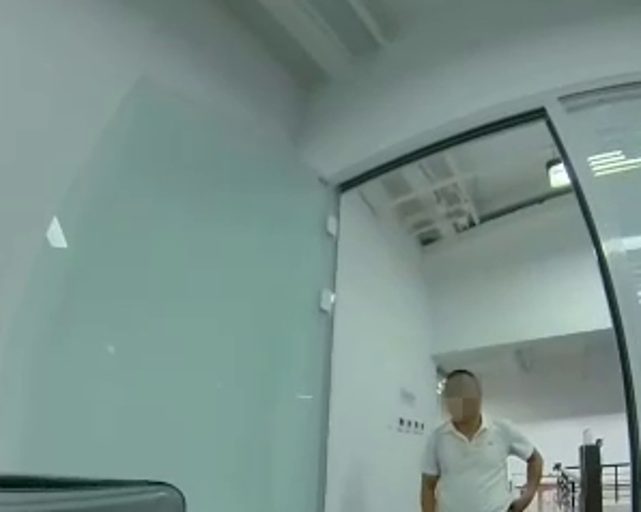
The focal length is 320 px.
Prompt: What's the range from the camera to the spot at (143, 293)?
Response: roughly 933 mm

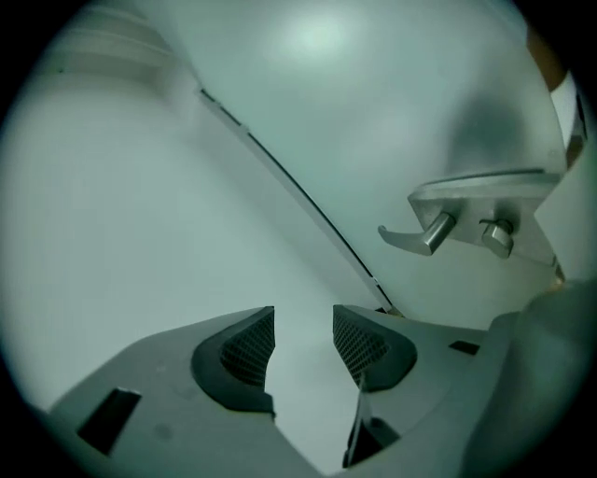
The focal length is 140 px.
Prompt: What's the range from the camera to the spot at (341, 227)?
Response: roughly 868 mm

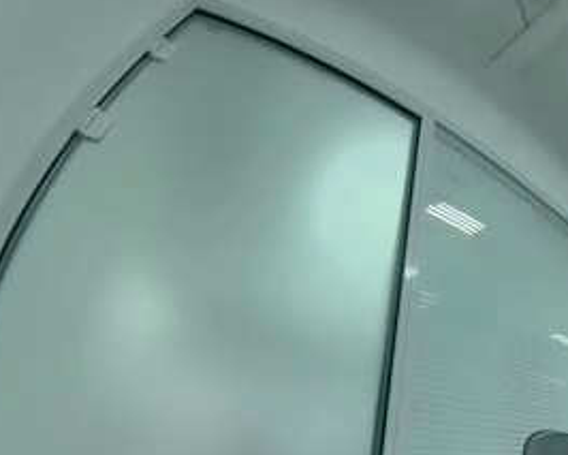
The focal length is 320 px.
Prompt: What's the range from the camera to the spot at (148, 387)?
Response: roughly 578 mm

